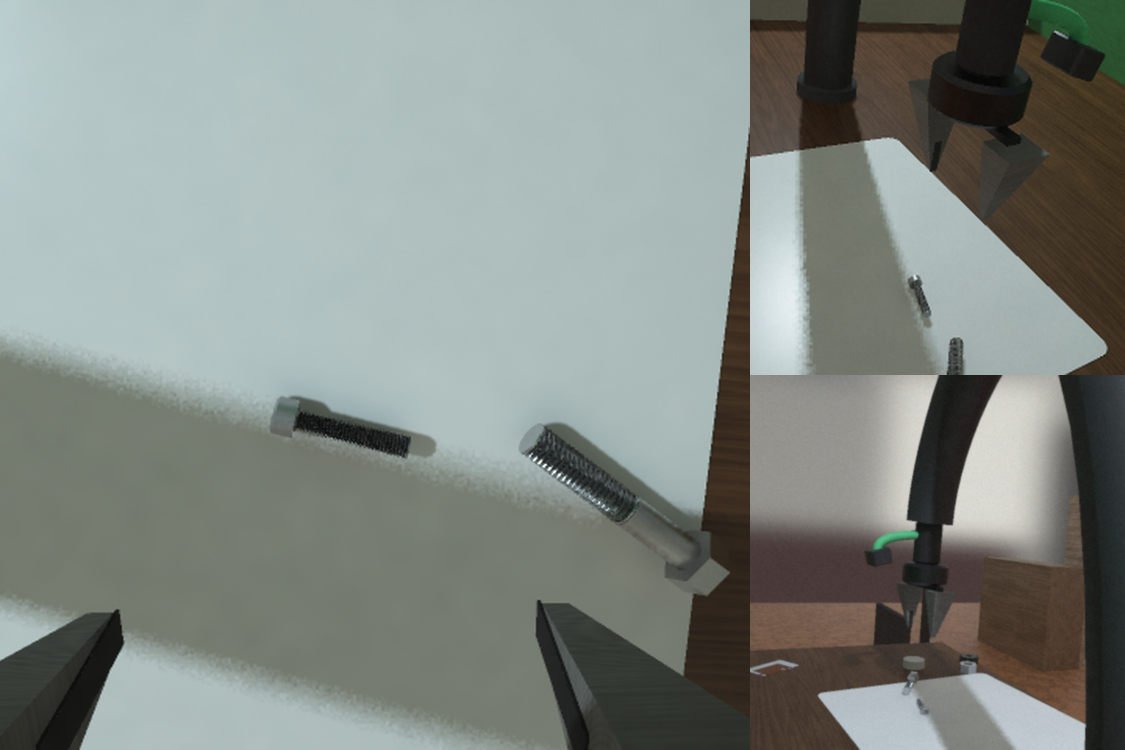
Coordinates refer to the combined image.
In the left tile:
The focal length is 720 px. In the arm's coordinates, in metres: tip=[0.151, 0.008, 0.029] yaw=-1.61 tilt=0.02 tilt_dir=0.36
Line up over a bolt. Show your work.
Bolt: pixel (337, 428)
Going straight down, the gripper lands at: (358, 398)
Offset right in the image ≈ -0.007 m
Offset up in the image ≈ -0.007 m
Image right, in the arm's axes = (cos(yaw), sin(yaw)) = (cos(-1.61), sin(-1.61)) = (-0.039, -0.999)
Image up, in the arm's axes = (-sin(yaw), cos(yaw)) = (0.999, -0.039)
Move = offset right × image right + offset up × image up = -0.007 × (-0.039, -0.999) + (-0.007) × (0.999, -0.039) = (-0.007, 0.007) m
New position = tip + move = (0.151, 0.008) + (-0.007, 0.007) = (0.144, 0.015) m
Distance to move = √((-0.007)² + 0.007²) = 0.010 m
Lined up already (within 0.02 m)? 0.010 < 0.02, so yes
